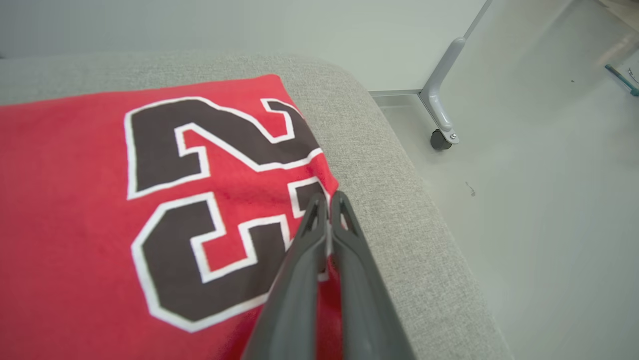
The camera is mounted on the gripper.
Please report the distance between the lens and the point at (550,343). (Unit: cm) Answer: 54.2 cm
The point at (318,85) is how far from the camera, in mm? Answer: 232 mm
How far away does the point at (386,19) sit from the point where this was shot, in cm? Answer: 52.0 cm
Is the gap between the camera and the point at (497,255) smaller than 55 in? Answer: yes
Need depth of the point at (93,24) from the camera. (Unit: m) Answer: 0.376 m
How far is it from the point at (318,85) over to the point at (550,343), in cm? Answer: 77.9 cm
